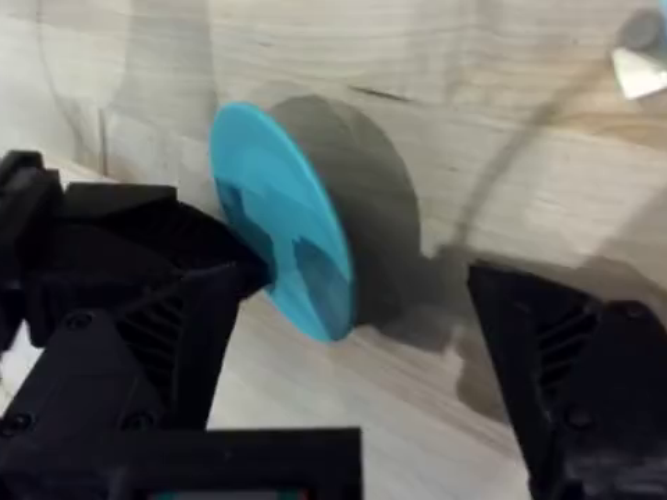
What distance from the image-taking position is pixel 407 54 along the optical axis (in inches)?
7.94

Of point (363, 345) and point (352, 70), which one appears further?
point (363, 345)

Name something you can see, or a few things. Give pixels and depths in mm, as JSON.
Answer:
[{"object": "plate", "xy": [285, 222], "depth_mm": 233}]

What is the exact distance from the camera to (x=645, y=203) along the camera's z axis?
16.3 cm

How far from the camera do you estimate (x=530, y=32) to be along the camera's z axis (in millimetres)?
172

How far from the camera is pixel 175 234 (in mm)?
254

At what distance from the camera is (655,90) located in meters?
0.142

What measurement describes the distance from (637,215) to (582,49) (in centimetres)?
5.8

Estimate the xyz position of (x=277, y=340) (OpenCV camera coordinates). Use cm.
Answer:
(-3.2, 5.1, 28.9)

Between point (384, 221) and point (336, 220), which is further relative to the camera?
point (384, 221)

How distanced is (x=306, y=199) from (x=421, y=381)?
10.1 cm

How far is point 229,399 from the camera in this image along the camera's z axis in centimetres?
33.0

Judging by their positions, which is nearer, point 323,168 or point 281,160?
point 281,160

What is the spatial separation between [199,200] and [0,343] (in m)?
0.129

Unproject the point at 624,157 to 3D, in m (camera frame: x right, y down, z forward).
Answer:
(0.096, -0.030, 0.163)

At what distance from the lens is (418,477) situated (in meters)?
0.249

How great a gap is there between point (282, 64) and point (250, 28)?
2.7cm

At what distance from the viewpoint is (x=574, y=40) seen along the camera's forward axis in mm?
165
